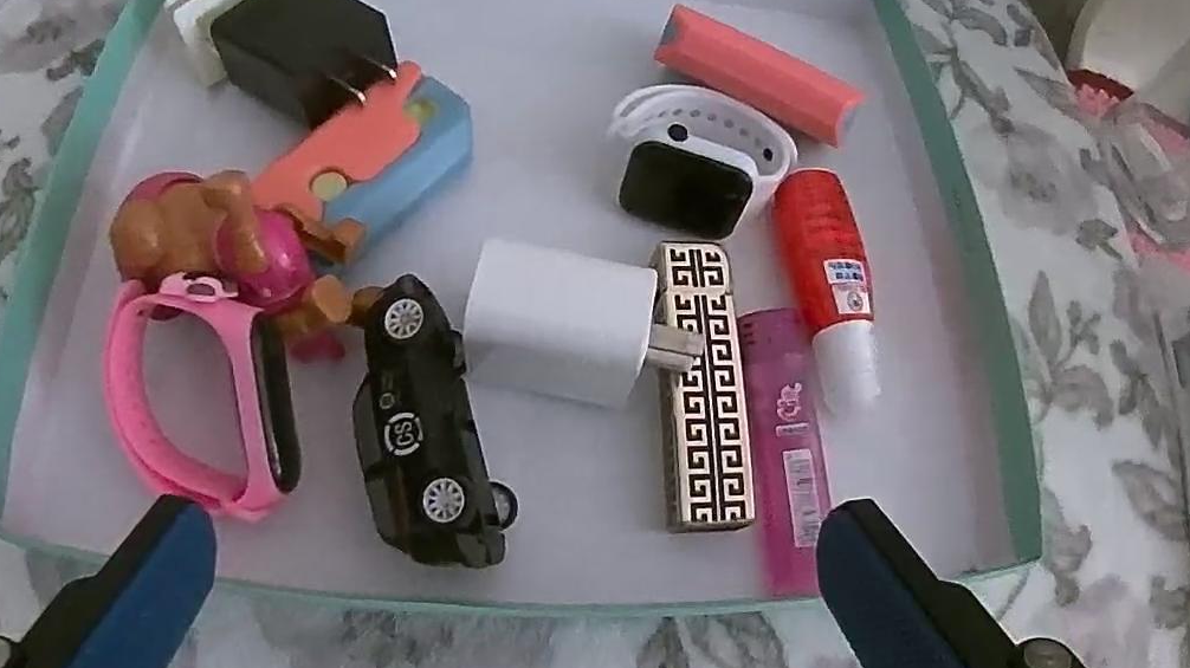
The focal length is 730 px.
With col = 1 - int(2 * x / width), which index would the shallow teal-edged tray near (944,212) get, column 0 or column 1?
Answer:
column 0
With the camera turning leftward, would whatever is at the centre of the current view leave the shot later or earlier than the pink lighter near (787,448)?
Answer:
later
Trimming the picture strip by strip from its bottom, does the white charger cube near (555,337) survive longer than the coral bar near (755,70)?
Answer:
no
If someone looked at this image through the back of the sheet, on which side of the white charger cube near (555,337) would they see the pink smartwatch near (202,401), right or left?
Answer:
right
If the pink smartwatch near (202,401) were nudged slightly to the left from the camera's view, would the pink smartwatch near (202,401) and the red-and-white tube near (828,268) end up further apart or closer together?
Answer:
further apart
Using clock directions with 12 straight ahead, is the brown-and-pink toy pup near (239,248) nearer 3 o'clock or 9 o'clock for someone in front of the camera facing it?
Answer:
3 o'clock
